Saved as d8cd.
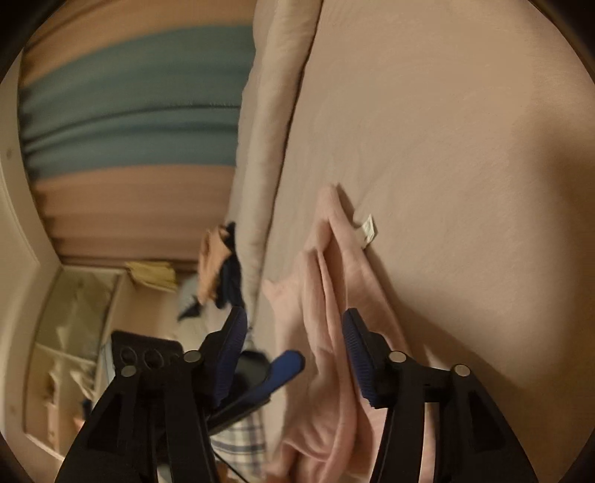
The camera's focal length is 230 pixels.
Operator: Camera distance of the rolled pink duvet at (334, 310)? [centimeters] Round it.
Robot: 16 centimetres
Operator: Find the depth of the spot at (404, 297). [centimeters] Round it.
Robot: 10 centimetres
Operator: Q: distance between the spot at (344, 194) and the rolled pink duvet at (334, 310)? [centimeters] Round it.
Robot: 9 centimetres
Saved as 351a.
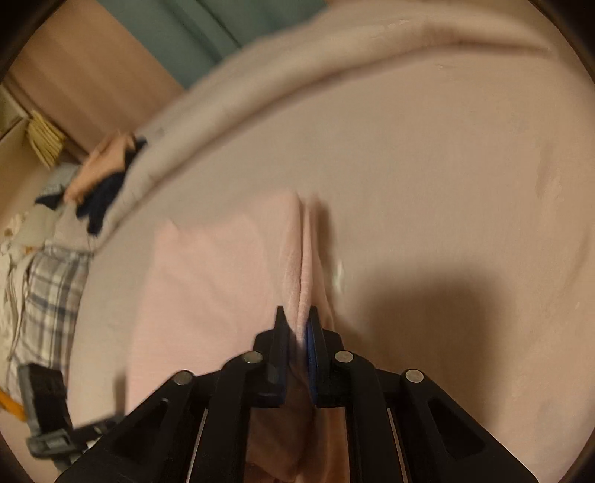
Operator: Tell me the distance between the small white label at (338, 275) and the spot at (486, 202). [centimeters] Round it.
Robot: 11 centimetres
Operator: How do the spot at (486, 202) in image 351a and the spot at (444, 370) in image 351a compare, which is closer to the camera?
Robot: the spot at (444, 370) in image 351a
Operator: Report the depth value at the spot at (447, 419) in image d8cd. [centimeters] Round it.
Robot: 5 centimetres
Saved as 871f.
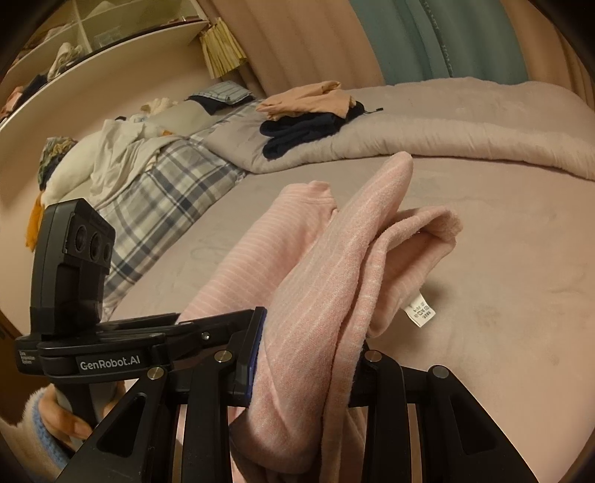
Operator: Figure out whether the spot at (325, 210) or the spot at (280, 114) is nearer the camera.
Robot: the spot at (325, 210)
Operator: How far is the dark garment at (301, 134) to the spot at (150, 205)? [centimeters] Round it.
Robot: 52 centimetres
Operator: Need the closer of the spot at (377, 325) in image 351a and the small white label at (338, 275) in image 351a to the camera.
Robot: the spot at (377, 325) in image 351a
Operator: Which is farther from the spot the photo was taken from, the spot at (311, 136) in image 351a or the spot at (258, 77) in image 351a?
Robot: the spot at (258, 77) in image 351a
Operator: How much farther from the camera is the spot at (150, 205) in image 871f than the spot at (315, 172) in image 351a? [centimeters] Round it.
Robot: 41 centimetres
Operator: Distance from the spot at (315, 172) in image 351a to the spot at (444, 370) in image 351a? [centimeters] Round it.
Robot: 18 centimetres
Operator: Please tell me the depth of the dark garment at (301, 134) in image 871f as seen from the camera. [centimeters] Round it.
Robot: 60 centimetres
